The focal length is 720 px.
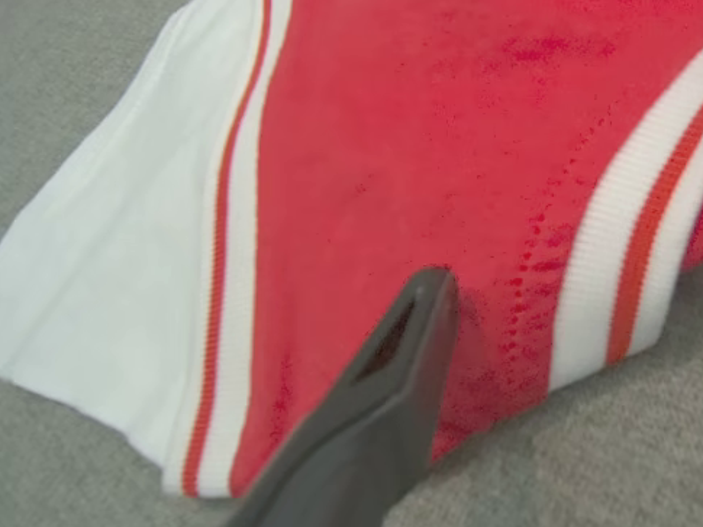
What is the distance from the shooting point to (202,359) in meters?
0.155

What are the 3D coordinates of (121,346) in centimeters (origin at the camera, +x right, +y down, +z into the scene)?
(-5.0, 1.9, 18.5)

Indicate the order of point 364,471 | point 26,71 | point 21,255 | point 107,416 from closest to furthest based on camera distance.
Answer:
point 364,471 → point 107,416 → point 21,255 → point 26,71

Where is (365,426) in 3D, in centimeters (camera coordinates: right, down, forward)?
(0.2, 1.7, 8.0)

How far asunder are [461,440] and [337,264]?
38 millimetres

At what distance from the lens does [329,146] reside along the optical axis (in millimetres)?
143

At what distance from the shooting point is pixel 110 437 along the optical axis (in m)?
0.177

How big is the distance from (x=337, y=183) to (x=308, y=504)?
2.99 inches

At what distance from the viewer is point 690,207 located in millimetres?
92

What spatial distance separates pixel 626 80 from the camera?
108mm

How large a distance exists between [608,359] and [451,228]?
34mm

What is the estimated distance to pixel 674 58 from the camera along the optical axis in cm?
10.3

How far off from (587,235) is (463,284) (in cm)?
2.3

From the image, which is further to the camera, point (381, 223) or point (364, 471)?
point (381, 223)

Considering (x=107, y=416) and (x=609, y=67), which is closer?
(x=609, y=67)

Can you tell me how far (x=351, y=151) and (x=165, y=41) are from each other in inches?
5.34

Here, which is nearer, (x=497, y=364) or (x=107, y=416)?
(x=497, y=364)

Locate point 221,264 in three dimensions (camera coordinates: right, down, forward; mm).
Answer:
(-25, 0, 159)

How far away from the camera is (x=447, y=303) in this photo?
99 millimetres

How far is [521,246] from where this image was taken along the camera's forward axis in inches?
4.28

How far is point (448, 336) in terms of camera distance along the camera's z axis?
100 mm

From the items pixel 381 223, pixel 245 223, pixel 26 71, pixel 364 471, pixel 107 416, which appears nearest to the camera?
pixel 364 471
